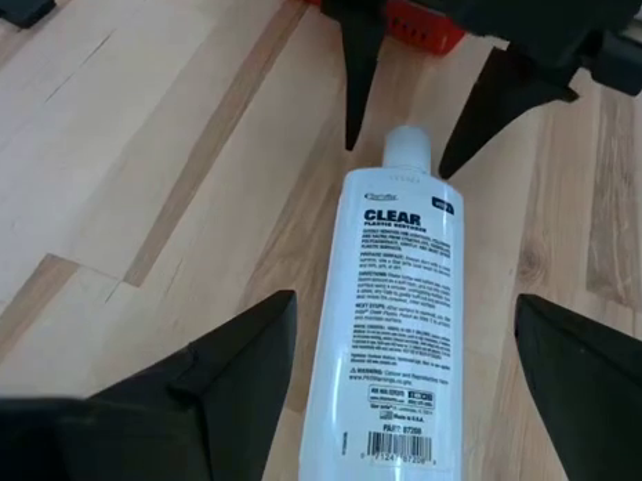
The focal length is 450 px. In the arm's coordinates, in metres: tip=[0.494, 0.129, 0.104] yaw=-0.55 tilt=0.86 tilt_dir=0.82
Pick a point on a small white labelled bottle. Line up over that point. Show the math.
Small white labelled bottle: at (384, 407)
Spot straight below the gripper: (342, 375)
Error right in the picture: about 0.016 m
Error up in the picture: about -0.013 m
Picture right, in the arm's axes = (cos(yaw), sin(yaw)) = (cos(-0.55), sin(-0.55)) = (0.853, -0.523)
Picture up, in the arm's axes = (-sin(yaw), cos(yaw)) = (0.523, 0.853)
Move = error right * picture right + error up * picture up = 0.016 * (0.853, -0.523) + (-0.013) * (0.523, 0.853) = (0.007, -0.019) m
Target = tip + move = (0.494, 0.129) + (0.007, -0.019) = (0.501, 0.110) m
Distance to move = sqrt(0.007^2 + (-0.019)^2) = 0.02025 m
Lined up already (within 0.02 m)? 0.02025 >= 0.02, so no
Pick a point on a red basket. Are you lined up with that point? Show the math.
Red basket: at (424, 29)
Spot straight below the gripper: (342, 375)
Error right in the picture: about 0.049 m
Error up in the picture: about 0.224 m
Picture right, in the arm's axes = (cos(yaw), sin(yaw)) = (cos(-0.55), sin(-0.55)) = (0.853, -0.523)
Picture up, in the arm's axes = (-sin(yaw), cos(yaw)) = (0.523, 0.853)
Move = error right * picture right + error up * picture up = 0.049 * (0.853, -0.523) + 0.224 * (0.523, 0.853) = (0.159, 0.165) m
Target = tip + move = (0.494, 0.129) + (0.159, 0.165) = (0.653, 0.294) m
Distance to move = sqrt(0.159^2 + 0.165^2) = 0.229 m
Lined up (within 0.02 m)? 0.229 >= 0.02, so no
